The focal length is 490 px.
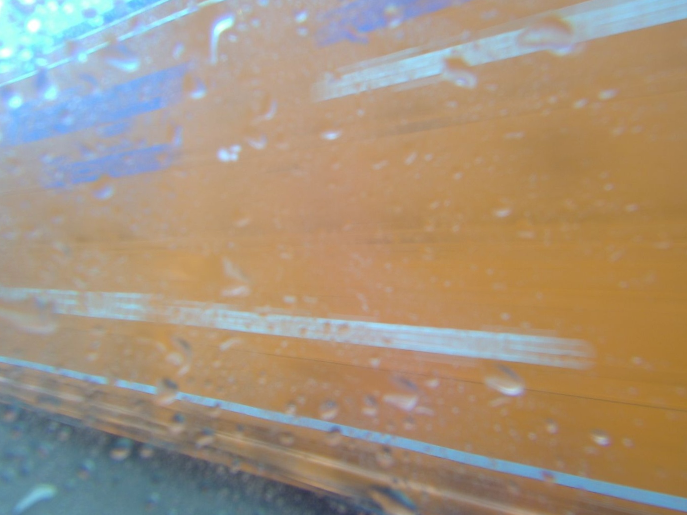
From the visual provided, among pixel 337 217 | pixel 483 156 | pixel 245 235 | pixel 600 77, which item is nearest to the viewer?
pixel 600 77

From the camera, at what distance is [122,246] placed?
370 centimetres

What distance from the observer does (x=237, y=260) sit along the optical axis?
3.04 metres

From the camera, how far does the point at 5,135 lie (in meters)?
4.46

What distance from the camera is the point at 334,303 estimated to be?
261 centimetres

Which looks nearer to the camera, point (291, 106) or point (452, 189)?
point (452, 189)

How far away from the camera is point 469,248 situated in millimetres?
2258

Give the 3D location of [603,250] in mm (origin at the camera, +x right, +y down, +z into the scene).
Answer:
(1032, -26, 1943)

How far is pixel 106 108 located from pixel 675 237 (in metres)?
3.80

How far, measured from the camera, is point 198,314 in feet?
10.5

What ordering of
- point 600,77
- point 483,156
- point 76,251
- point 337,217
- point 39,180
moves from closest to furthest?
point 600,77, point 483,156, point 337,217, point 76,251, point 39,180

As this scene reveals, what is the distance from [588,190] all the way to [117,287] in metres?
3.23

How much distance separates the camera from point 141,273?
3.59 meters

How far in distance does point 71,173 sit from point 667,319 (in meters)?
4.14

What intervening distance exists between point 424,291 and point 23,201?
12.7 feet

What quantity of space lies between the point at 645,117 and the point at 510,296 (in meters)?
0.85

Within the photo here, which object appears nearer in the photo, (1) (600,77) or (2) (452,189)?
(1) (600,77)

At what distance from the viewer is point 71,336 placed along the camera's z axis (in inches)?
159

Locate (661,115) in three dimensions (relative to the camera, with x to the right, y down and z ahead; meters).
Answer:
(1.20, -0.51, 1.84)

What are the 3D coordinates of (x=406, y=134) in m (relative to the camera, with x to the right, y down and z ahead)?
(0.31, -0.59, 2.43)

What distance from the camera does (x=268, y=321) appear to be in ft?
9.47

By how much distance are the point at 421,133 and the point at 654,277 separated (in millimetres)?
1156

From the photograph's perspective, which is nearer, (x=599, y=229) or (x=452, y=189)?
(x=599, y=229)
